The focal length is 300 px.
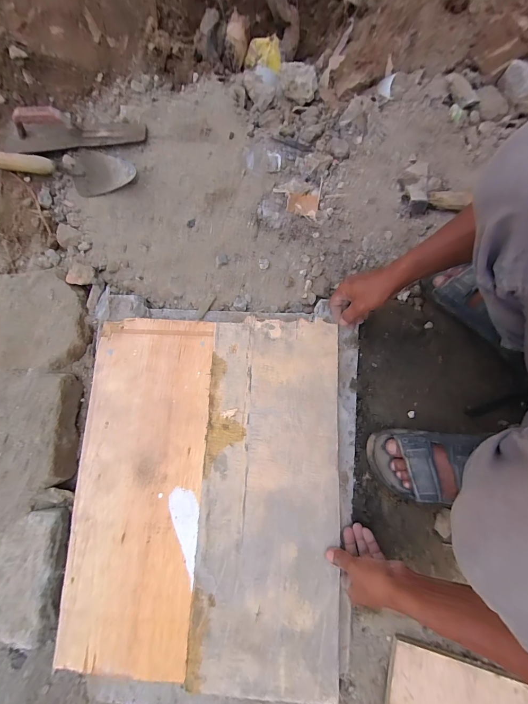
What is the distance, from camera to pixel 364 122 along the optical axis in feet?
2.230

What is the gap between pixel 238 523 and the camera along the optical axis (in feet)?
1.601

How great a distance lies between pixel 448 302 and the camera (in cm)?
52.8

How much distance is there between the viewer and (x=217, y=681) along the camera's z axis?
45.6 centimetres

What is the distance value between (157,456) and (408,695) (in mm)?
515

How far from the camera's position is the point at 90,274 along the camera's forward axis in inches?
23.73

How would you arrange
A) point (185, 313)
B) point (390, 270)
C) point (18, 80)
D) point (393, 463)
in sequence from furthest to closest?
point (18, 80), point (185, 313), point (393, 463), point (390, 270)

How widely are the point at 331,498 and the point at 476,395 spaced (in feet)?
1.006

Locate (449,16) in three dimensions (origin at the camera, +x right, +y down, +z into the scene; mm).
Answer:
(467, -843, 753)

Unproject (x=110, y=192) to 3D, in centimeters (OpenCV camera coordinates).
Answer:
(-31.5, -32.9, 63.8)

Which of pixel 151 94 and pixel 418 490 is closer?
pixel 418 490

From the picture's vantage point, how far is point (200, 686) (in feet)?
1.499

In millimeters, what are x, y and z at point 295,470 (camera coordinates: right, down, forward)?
(54, 197, 496)

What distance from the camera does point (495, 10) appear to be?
0.731 meters

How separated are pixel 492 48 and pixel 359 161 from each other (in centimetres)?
43.2

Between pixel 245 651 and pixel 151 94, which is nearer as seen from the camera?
pixel 245 651

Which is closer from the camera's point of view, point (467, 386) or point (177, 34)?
point (467, 386)

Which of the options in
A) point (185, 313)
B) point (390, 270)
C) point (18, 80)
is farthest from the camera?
point (18, 80)

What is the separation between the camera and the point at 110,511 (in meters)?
0.511

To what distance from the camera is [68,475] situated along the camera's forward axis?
21.97 inches

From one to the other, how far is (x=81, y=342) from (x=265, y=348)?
0.350m

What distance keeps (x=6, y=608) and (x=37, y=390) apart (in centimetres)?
34.2

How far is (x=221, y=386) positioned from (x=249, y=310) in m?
0.171
